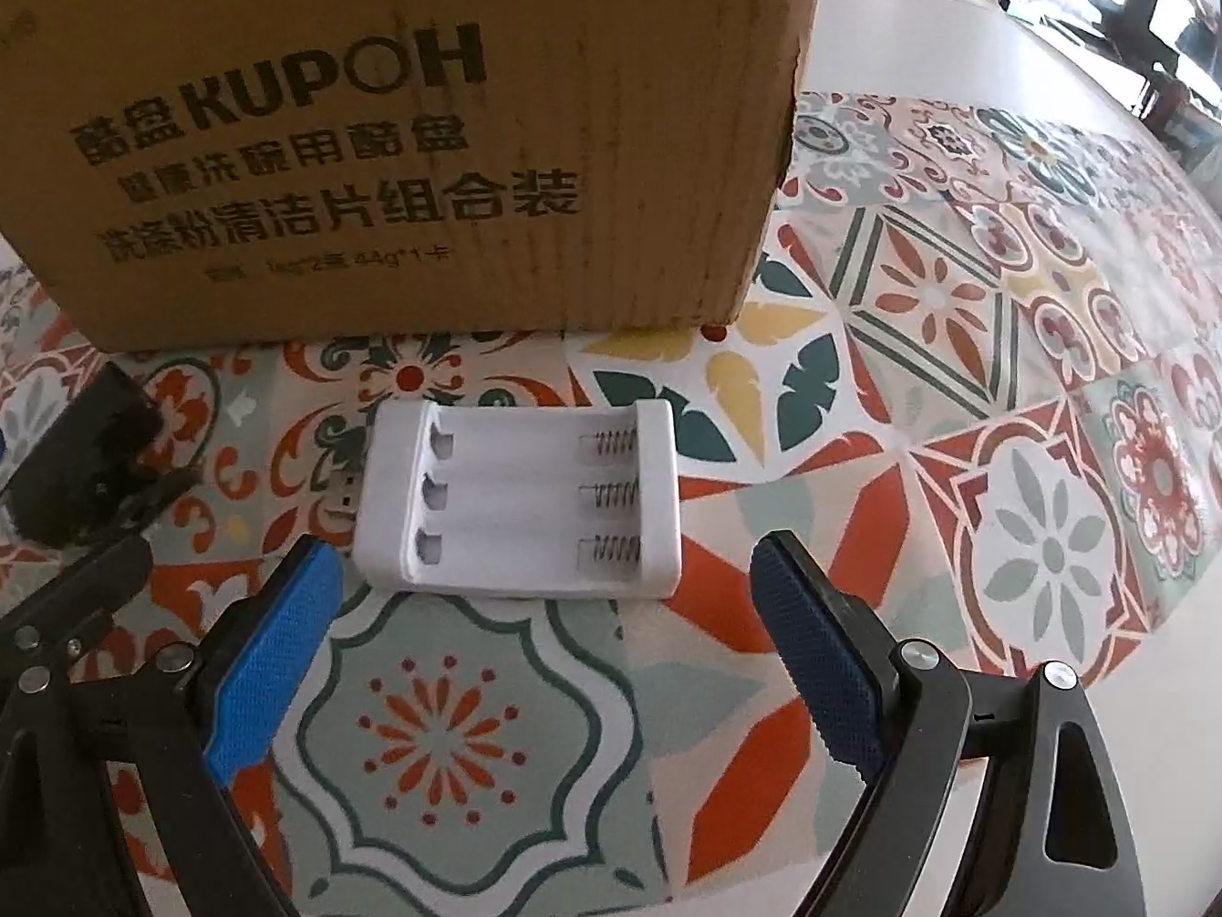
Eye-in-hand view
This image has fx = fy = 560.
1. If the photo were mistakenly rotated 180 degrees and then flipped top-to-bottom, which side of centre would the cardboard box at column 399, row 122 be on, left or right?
right
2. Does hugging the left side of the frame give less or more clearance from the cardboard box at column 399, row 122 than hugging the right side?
less
